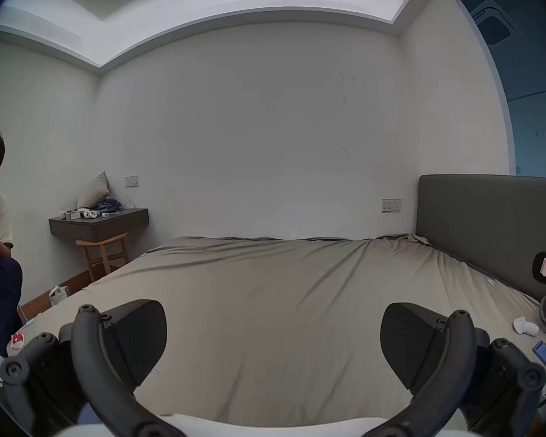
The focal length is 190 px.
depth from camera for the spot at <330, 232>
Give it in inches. Somewhere near 54.4 in.
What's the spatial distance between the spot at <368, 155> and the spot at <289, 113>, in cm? Approximately 65.7 cm.
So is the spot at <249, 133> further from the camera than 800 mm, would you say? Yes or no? yes
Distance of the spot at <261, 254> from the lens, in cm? That's 112.7 cm.
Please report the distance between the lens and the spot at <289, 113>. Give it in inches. About 48.8 in.
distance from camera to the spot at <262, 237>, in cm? It's about 142.2 cm away.
